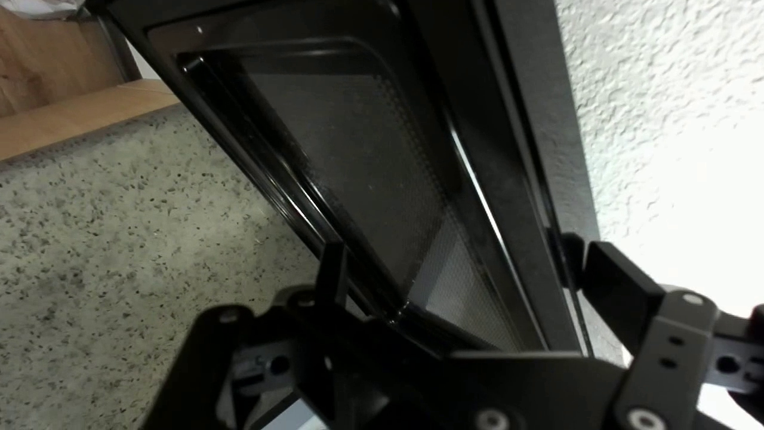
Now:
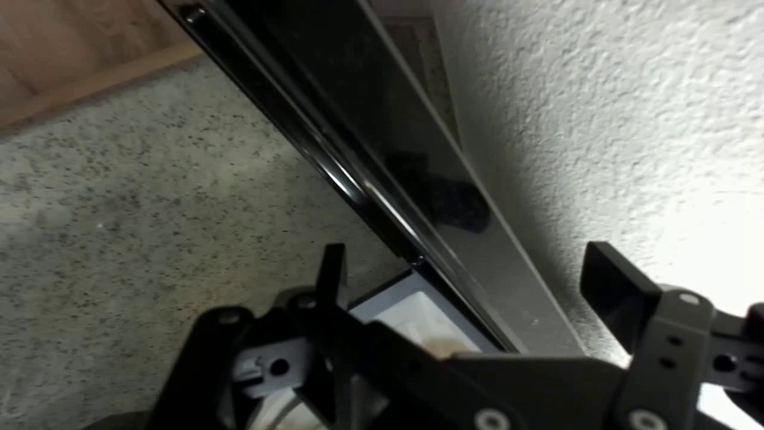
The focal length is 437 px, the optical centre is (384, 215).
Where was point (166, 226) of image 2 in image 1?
[115, 307]
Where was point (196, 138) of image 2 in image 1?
[159, 201]
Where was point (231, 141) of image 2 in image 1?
[199, 203]
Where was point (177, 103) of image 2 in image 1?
[139, 161]
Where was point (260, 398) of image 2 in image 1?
on the gripper
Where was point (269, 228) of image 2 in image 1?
[235, 299]
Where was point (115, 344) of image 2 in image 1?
out of view
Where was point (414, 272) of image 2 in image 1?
hidden
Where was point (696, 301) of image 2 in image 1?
on the gripper
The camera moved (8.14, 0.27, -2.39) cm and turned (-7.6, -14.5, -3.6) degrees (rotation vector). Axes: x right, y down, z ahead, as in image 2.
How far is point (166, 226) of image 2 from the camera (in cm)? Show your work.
In image 1: (115, 307)
Lens distortion: small
With the camera's turn undone = (115, 307) rotated by (7.6, 14.5, 3.6) degrees = (250, 229)
Disparity in x = 250 - 166 = 84 px
Pixels from centre = 250 - 384 = -134 px
Depth = (focal length × move right - pixels from centre × move ahead) / disparity = (437 × 8.14 - (-134) × (-2.39)) / 84 = (3557.18 - 320.26) / 84 = 3236.92 / 84 = 38.5 cm
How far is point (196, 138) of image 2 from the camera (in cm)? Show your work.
In image 1: (159, 201)
Lens distortion: small
With the camera's turn undone = (159, 201) rotated by (7.6, 14.5, 3.6) degrees = (286, 136)
Disparity in x = 286 - 196 = 90 px
Pixels from centre = 286 - 384 = -98 px
Depth = (focal length × move right - pixels from centre × move ahead) / disparity = (437 × 8.14 - (-98) × (-2.39)) / 90 = (3557.18 - 234.22) / 90 = 3322.96 / 90 = 36.9 cm
